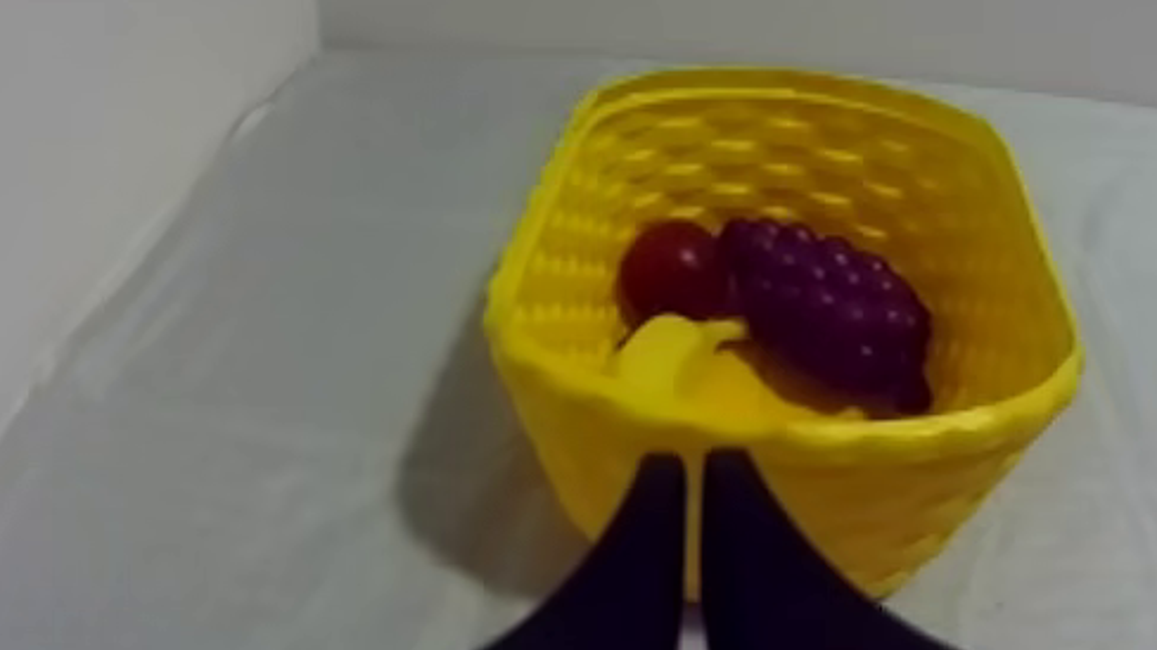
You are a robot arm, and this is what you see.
Operator: Determine the distance from the banana at 684,361 to the small red fruit at 674,262.
Robot: 47 mm
Operator: Let me know whether the small red fruit at 674,262 exceeds 68 mm in width.
Robot: Nope
Operator: Estimate the camera's range to the small red fruit at 674,262.
Robot: The small red fruit at 674,262 sits about 404 mm away.
Operator: Depth to the banana at 684,361, please.
Robot: 382 mm.
